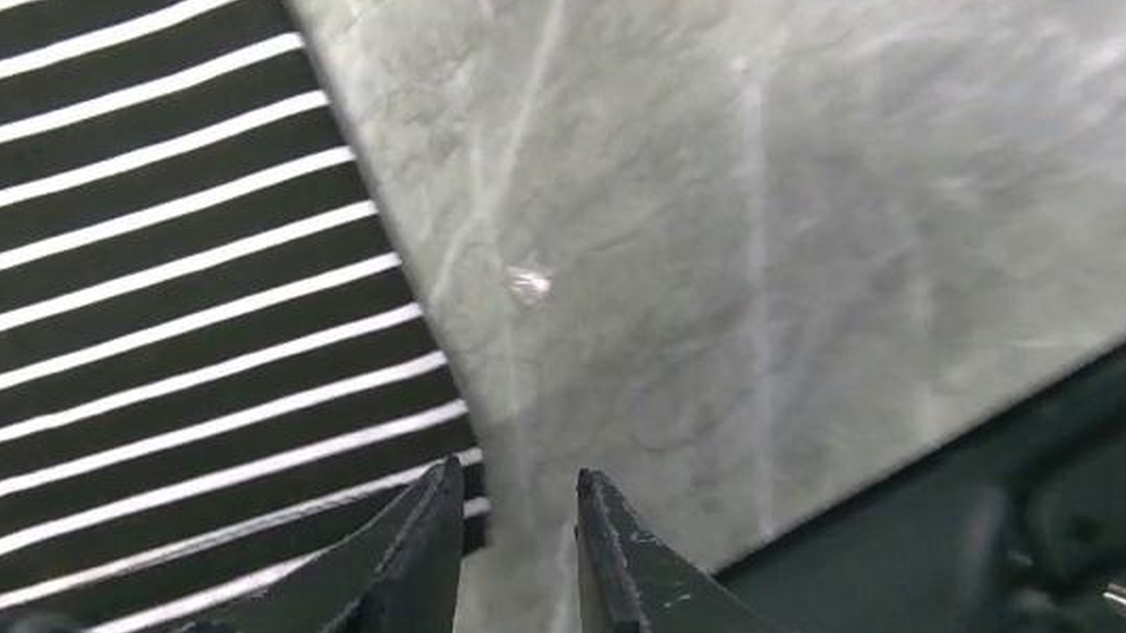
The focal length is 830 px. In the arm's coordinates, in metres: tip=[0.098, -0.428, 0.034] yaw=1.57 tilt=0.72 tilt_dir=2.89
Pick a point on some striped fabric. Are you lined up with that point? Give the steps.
Striped fabric: pixel (161, 369)
Where the gripper would land if it went straight down: (504, 459)
Error right in the image ~ -0.063 m
Error up in the image ~ 0.019 m
Image right, in the arm's axes = (cos(yaw), sin(yaw)) = (cos(1.57), sin(1.57)) = (0.001, 1.000)
Image up, in the arm's axes = (-sin(yaw), cos(yaw)) = (-1.000, 0.001)
Move = error right * image right + error up * image up = -0.063 * (0.001, 1.000) + 0.019 * (-1.000, 0.001) = (-0.019, -0.063) m
Goal = tip + move = (0.098, -0.428) + (-0.019, -0.063) = (0.079, -0.491) m
Distance to move = sqrt((-0.019)**2 + (-0.063)**2) = 0.066 m
Lined up (within 0.02 m)? 0.066 >= 0.02, so no
